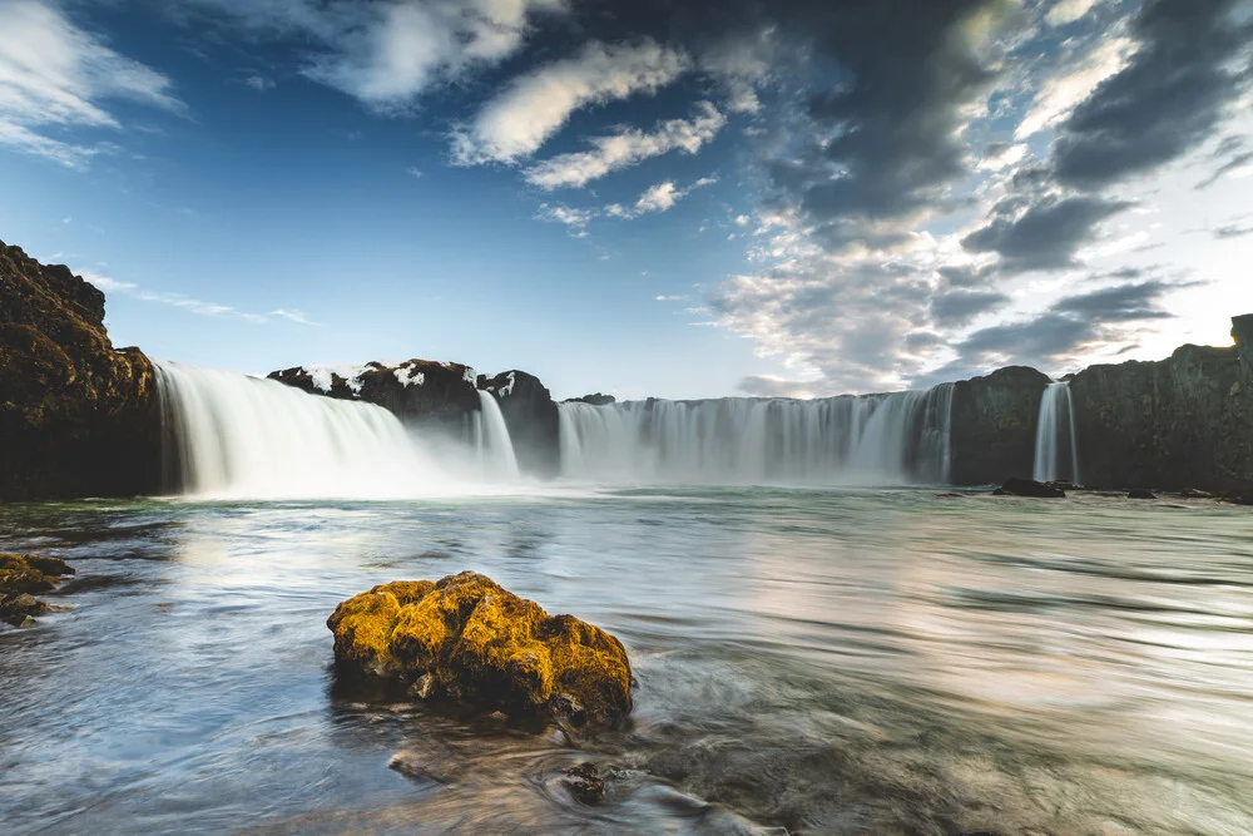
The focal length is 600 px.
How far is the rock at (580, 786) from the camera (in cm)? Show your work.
Endpoints: (562, 783), (605, 783)
Physical size ≈ 18.4 cm
Size in the image = 605 − 562 = 43 px
Depth = focal length × physical size ÷ size in the image = 600 × 18.4 ÷ 43 = 256.7 cm
